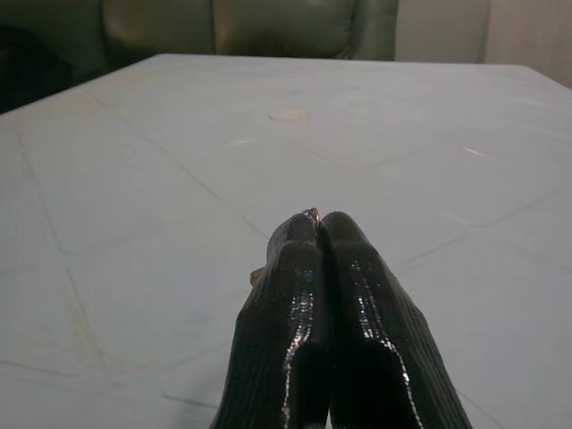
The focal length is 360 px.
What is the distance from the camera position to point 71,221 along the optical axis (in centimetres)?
24.7

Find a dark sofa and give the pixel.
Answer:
(233, 28)

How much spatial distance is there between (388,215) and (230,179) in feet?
0.422

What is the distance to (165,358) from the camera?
0.154 meters

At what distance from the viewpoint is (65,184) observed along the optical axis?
29.4cm

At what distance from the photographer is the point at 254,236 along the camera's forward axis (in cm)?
22.6

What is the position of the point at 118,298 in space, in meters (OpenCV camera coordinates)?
(-0.085, 0.046, 0.185)

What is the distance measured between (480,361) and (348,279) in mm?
118

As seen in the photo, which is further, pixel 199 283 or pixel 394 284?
pixel 199 283

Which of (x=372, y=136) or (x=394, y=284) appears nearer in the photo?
(x=394, y=284)

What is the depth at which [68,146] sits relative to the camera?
1.210 ft

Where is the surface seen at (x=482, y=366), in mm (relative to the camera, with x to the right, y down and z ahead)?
(82, 65, 145)

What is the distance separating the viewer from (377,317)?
0.201 ft

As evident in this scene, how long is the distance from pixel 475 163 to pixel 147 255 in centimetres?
27.5

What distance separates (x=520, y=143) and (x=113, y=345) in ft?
1.244

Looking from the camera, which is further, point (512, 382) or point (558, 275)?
point (558, 275)

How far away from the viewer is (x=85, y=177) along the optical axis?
0.999 feet

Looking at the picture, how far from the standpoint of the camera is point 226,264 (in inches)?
8.03
